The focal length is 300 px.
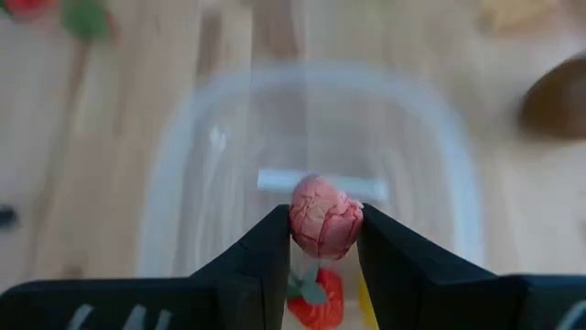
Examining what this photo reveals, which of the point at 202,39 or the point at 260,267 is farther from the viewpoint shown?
the point at 202,39

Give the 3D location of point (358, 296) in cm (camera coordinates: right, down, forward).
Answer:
(3.5, 7.7, 17.6)

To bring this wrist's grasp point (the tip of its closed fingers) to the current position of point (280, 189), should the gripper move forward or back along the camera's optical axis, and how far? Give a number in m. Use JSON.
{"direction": "forward", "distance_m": 0.088}

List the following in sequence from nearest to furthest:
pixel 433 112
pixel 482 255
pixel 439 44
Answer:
pixel 482 255 < pixel 433 112 < pixel 439 44

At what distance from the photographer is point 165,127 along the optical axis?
0.217m

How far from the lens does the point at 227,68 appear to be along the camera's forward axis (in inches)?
9.09

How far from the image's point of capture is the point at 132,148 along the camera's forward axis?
21.2cm

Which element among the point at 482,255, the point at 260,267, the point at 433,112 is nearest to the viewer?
the point at 260,267

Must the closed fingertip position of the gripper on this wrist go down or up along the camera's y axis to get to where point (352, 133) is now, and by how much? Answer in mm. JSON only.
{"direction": "up", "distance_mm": 42}

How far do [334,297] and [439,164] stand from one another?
0.379 ft

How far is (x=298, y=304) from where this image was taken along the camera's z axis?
0.150 meters

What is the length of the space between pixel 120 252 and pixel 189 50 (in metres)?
0.158

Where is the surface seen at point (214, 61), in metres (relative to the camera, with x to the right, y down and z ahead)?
(-0.067, -0.083, 0.234)

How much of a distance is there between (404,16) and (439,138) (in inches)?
4.46

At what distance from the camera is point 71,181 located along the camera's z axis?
20.5 cm

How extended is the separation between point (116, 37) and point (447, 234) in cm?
29.2

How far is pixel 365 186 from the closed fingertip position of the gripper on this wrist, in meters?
0.098

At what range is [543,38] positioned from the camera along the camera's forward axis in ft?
0.786

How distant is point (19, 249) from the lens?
0.625 ft

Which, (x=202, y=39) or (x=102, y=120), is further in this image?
(x=202, y=39)

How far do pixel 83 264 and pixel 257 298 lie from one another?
0.615 ft

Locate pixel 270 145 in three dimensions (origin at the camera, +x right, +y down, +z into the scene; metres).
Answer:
(-0.020, -0.015, 0.207)

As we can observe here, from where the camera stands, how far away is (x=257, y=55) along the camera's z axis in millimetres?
235

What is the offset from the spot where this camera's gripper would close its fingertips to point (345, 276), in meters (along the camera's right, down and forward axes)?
(0.017, 0.048, 0.071)

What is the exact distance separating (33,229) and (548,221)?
33.9 cm

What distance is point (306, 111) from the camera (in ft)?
0.709
